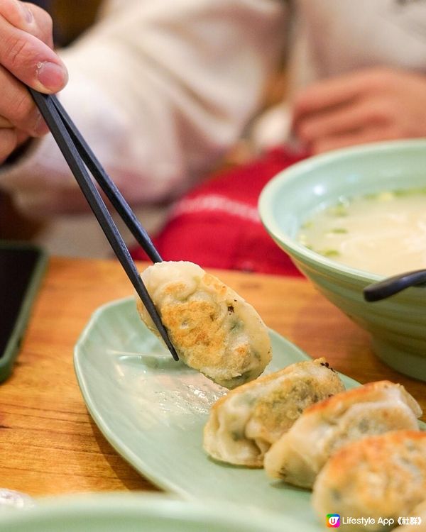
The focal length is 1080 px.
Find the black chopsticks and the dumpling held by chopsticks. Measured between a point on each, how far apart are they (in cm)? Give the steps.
Black chopsticks: pixel (96, 203), depth ≈ 53.1 cm
Dumpling held by chopsticks: pixel (207, 322), depth ≈ 52.5 cm
Difference across the image ≈ 8.0 cm
Depth difference = 53.1 − 52.5 = 0.6 cm
Total distance = √(difference across the image² + depth difference²) = √(8.0² + 0.6²) = 8.0 cm
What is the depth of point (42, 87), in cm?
56.9
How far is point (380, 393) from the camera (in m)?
0.474
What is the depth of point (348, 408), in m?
0.467
